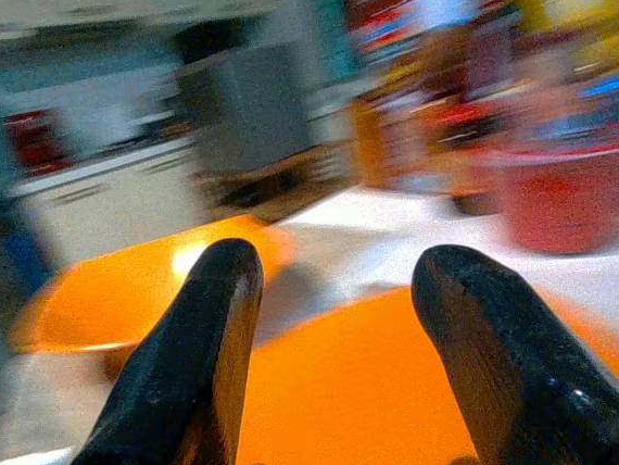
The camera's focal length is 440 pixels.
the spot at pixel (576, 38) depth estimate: 29.5 centimetres
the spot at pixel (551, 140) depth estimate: 31.6 centimetres
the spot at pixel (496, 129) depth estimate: 39.9 centimetres
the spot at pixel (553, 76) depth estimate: 30.7 centimetres
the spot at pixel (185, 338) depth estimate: 6.4 centimetres
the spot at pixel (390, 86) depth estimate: 50.1 centimetres
